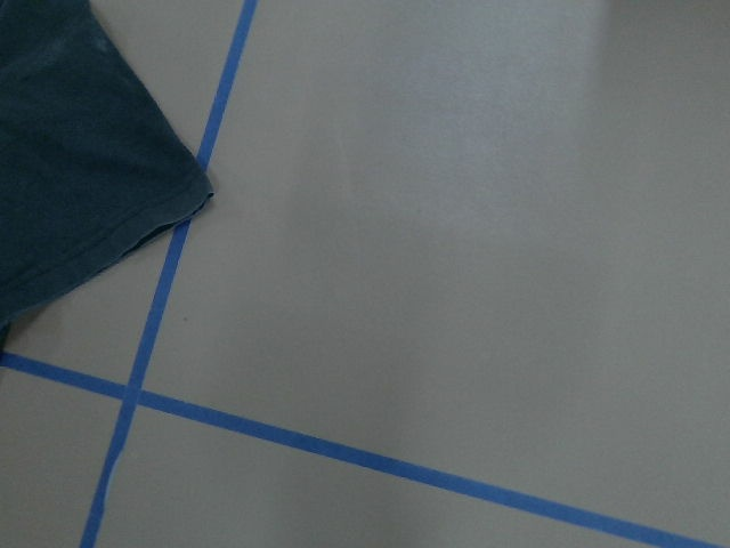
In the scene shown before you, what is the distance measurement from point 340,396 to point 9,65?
1.121 ft

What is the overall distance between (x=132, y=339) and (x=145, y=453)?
7.5 cm

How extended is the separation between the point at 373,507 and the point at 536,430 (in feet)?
0.37

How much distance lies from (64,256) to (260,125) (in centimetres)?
16.4

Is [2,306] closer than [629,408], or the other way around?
[629,408]

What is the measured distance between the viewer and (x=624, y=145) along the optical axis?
0.35 meters

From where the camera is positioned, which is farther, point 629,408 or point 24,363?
point 24,363

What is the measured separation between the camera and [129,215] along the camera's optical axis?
1.203ft

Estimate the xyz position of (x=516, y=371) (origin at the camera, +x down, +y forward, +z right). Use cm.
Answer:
(6.4, 34.0, 9.6)

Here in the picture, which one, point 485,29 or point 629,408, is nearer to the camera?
point 629,408

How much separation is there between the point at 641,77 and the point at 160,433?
1.322 feet

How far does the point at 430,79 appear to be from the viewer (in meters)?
0.37

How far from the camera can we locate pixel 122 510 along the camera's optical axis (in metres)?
0.34

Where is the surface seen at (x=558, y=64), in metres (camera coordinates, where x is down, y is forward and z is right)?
(-0.144, 0.364, 0.133)

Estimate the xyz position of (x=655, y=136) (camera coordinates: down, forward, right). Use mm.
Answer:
(-91, 354, 194)

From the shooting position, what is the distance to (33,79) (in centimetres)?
38.5

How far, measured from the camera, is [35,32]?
15.40 inches

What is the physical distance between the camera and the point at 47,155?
0.38m

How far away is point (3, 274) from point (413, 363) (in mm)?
290

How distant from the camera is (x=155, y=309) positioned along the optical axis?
14.13 inches

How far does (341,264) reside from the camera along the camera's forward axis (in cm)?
35.4
